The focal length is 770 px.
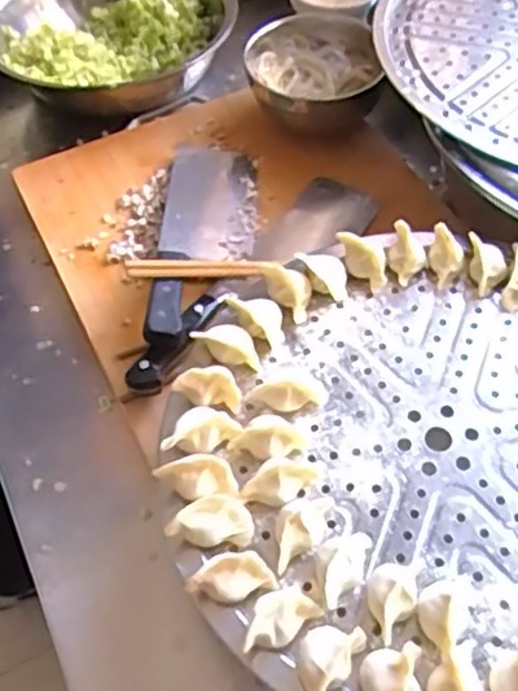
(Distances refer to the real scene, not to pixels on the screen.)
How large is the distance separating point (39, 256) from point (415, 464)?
44.8cm

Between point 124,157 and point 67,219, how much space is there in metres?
0.101

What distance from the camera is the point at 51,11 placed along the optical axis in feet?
3.169

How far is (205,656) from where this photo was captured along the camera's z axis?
539 millimetres

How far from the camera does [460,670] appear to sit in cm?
41.7

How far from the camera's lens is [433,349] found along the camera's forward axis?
0.564 metres

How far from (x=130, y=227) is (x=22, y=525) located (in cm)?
29.8

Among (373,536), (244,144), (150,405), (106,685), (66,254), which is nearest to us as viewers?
(373,536)

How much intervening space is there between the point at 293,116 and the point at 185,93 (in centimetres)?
16.6

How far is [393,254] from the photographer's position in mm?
597

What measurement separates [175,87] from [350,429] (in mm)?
520

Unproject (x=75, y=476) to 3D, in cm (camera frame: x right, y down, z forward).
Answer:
(-14.4, 10.3, 62.8)

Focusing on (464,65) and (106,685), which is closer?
(106,685)

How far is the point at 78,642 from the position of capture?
1.859 ft

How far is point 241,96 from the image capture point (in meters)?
0.883

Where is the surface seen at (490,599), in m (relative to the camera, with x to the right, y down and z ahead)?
(0.137, 0.150, 0.456)

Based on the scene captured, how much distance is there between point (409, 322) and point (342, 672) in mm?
258

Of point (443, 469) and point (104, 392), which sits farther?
point (104, 392)

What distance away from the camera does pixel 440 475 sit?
50.4 cm

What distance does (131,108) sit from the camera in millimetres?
877

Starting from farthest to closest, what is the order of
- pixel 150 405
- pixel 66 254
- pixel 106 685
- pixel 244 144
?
pixel 244 144
pixel 66 254
pixel 150 405
pixel 106 685

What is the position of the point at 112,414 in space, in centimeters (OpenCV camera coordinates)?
(-12.1, 5.7, 65.6)
